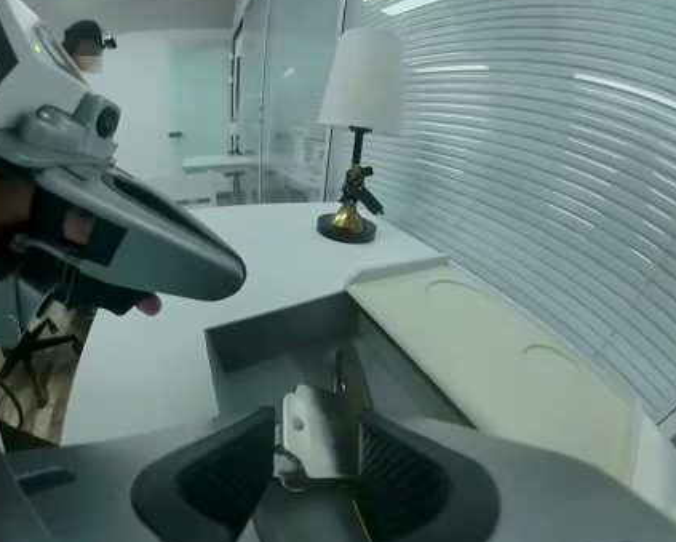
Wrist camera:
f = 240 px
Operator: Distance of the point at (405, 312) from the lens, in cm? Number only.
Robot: 18.9
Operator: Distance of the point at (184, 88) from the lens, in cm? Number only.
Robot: 263.1
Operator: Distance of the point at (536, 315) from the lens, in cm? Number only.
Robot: 36.6
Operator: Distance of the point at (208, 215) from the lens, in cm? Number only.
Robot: 57.3
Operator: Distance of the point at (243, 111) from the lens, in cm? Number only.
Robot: 235.6
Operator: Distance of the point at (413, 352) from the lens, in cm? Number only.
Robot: 15.7
